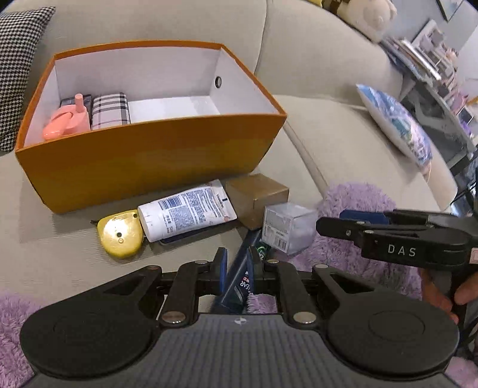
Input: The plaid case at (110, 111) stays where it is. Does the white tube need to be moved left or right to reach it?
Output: left
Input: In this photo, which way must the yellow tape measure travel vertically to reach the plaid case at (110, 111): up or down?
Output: up
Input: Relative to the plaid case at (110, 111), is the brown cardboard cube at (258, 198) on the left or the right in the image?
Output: right
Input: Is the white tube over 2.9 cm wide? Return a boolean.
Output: True
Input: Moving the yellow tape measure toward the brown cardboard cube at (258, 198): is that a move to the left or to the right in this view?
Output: right
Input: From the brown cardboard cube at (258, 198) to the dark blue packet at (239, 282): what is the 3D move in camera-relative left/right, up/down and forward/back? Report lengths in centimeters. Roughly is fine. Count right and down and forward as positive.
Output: (-2, 9, -2)
